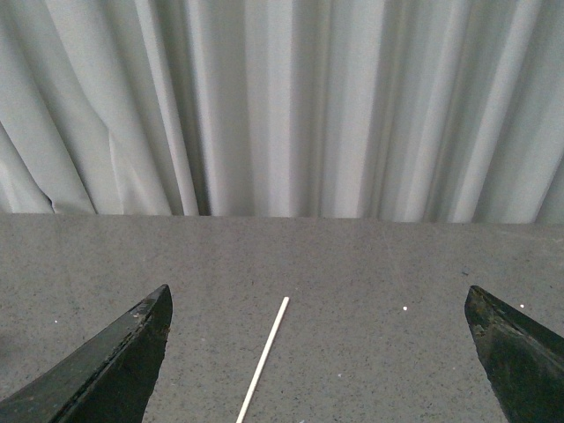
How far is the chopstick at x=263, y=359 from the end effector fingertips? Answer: 13.4 in
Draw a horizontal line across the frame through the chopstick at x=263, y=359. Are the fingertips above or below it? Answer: above
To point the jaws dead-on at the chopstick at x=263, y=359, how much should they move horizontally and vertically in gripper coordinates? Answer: 1.2 in to the left, 11.0 in down
